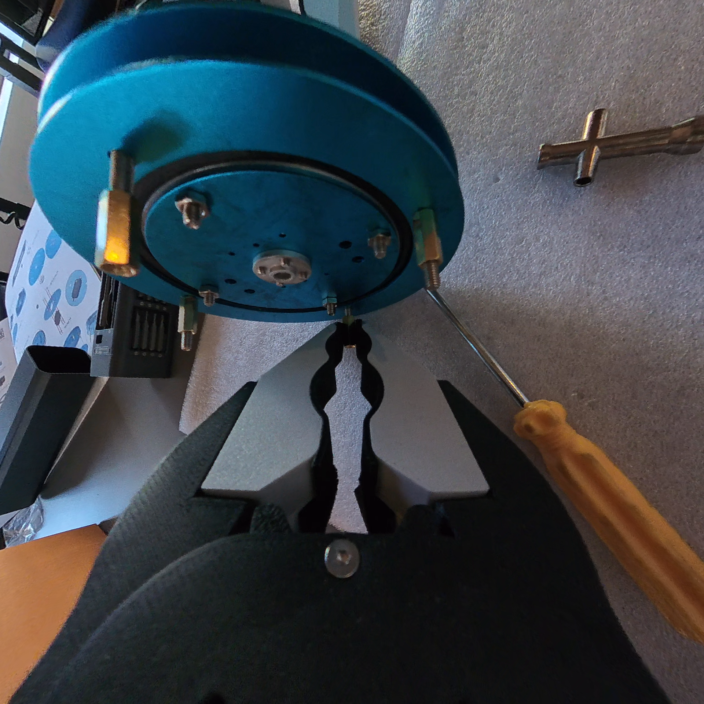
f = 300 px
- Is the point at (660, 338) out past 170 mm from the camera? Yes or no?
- no
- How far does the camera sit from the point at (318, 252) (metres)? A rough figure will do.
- I'd estimate 0.09 m.
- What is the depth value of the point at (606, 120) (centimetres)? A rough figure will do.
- Roughly 11 cm.
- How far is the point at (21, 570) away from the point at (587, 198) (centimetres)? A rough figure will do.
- I get 38 cm.
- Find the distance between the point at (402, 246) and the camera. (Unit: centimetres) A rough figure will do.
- The point at (402, 246) sits about 9 cm away.
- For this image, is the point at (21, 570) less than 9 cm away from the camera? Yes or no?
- no
